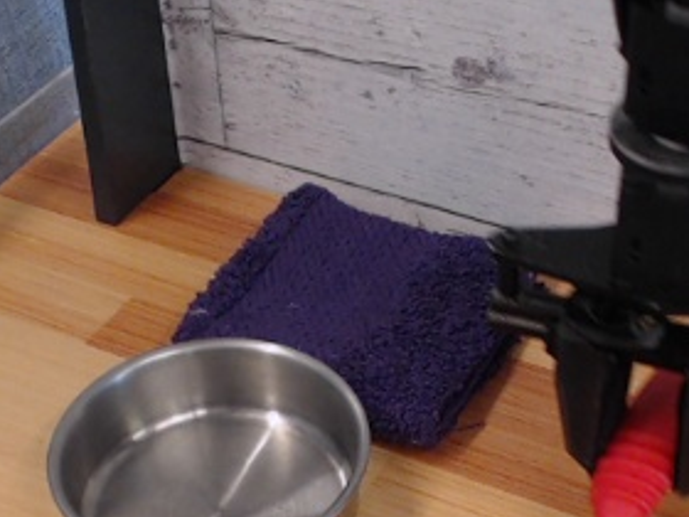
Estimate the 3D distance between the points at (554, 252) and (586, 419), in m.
0.05
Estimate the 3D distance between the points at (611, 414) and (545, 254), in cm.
5.9
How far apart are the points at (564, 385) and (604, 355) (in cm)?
1.6
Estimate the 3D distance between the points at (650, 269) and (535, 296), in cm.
4.5
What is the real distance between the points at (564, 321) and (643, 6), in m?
0.09
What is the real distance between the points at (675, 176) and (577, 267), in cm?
5.2
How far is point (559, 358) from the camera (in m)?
0.41
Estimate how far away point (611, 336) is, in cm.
41.2
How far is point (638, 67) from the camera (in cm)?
35.4
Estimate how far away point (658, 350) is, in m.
0.41
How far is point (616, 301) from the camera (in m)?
0.42
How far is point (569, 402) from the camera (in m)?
0.42
